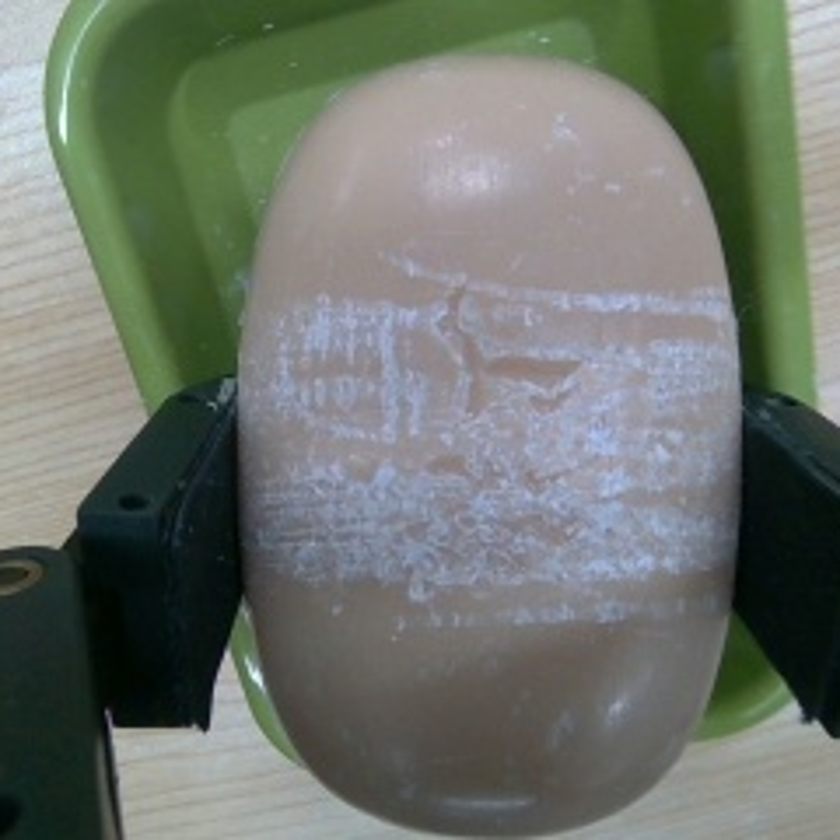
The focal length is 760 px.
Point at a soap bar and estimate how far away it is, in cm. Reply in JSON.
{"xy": [488, 351], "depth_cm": 6.9}
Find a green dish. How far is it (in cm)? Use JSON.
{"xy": [190, 82], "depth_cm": 11.8}
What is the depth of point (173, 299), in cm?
11.4
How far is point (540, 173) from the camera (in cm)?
7.2
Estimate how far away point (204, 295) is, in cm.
12.3
